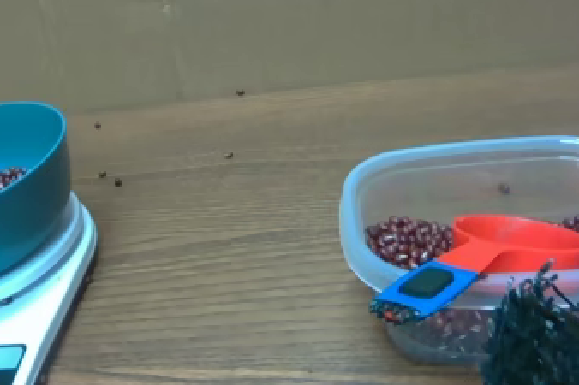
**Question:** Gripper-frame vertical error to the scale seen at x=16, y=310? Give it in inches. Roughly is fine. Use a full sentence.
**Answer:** The gripper's vertical error to the scale seen at x=16, y=310, expressed in its own frame, is 7 inches down.

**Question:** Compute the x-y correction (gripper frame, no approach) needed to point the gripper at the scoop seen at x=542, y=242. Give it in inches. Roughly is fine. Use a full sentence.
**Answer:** The in-plane displacement from the gripper axis to the scoop seen at x=542, y=242 amounts to 6 inches right and 4 inches down.

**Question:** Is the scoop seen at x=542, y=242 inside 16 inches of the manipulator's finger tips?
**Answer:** Yes

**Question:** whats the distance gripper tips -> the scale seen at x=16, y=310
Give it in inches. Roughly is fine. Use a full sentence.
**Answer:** The scale is located 12 inches from the end effector's fingertips.

